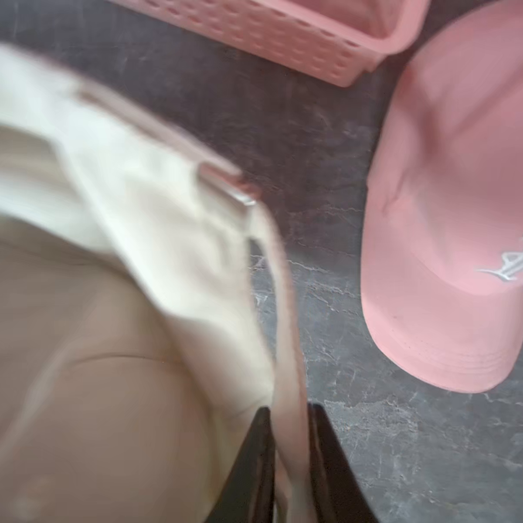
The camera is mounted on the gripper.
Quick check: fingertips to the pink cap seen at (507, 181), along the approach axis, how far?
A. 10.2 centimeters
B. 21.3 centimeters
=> A
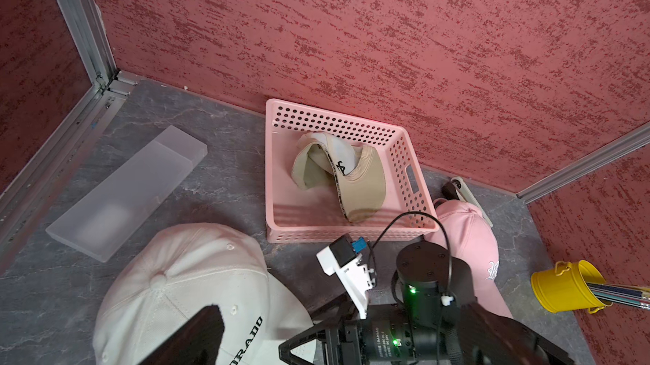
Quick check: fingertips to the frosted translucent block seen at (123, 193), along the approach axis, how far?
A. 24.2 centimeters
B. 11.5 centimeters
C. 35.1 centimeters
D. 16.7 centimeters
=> A
